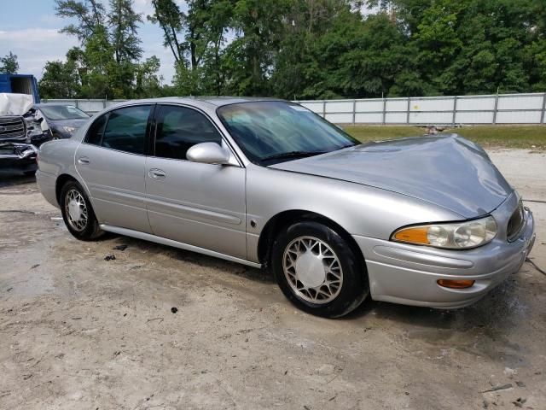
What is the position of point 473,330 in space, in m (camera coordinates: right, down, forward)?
(1.31, 0.83, 3.01)

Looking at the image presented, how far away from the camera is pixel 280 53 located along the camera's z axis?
158ft

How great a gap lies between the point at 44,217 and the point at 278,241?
14.8 ft

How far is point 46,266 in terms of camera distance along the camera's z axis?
4441 mm

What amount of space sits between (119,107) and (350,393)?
3.53 metres

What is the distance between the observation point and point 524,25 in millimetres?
40406

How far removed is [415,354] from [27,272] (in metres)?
3.53

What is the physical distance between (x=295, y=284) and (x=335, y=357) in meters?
0.67

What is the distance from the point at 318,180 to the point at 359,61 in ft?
141

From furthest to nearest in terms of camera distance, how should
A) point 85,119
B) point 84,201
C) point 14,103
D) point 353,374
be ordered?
point 85,119 > point 14,103 > point 84,201 > point 353,374

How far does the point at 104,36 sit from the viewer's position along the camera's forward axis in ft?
157

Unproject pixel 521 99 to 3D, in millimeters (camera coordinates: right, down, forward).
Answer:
(13443, -5695, 24781)

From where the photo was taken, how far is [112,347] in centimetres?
294

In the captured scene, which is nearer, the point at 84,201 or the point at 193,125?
the point at 193,125

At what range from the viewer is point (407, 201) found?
274 cm

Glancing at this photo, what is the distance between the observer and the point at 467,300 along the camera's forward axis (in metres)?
2.73

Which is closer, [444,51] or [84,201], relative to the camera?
[84,201]

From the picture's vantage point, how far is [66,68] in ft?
150

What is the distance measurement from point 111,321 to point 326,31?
52.3m

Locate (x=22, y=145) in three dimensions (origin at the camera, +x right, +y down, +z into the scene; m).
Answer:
(-5.07, -1.20, 9.27)

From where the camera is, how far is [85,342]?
118 inches

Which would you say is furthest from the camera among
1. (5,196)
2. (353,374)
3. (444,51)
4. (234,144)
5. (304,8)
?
(304,8)

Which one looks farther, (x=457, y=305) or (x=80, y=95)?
(x=80, y=95)
